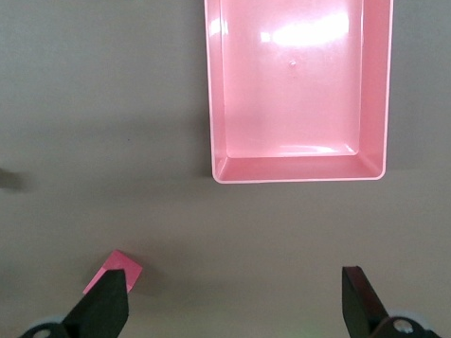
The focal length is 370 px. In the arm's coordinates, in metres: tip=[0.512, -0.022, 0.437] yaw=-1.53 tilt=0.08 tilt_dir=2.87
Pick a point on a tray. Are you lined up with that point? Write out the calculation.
Tray: pixel (385, 53)
Going straight down, the gripper lands at: (256, 123)
Error right in the image ~ 0.172 m
Error up in the image ~ 0.106 m
Image right, in the arm's axes = (cos(yaw), sin(yaw)) = (cos(-1.53), sin(-1.53)) = (0.041, -0.999)
Image up, in the arm's axes = (-sin(yaw), cos(yaw)) = (0.999, 0.041)
Move = error right * image right + error up * image up = 0.172 * (0.041, -0.999) + 0.106 * (0.999, 0.041) = (0.113, -0.167) m
New position = tip + move = (0.512, -0.022) + (0.113, -0.167) = (0.625, -0.189) m
Distance to move = sqrt(0.113**2 + (-0.167)**2) = 0.202 m
Lined up (within 0.02 m)? 0.202 >= 0.02, so no
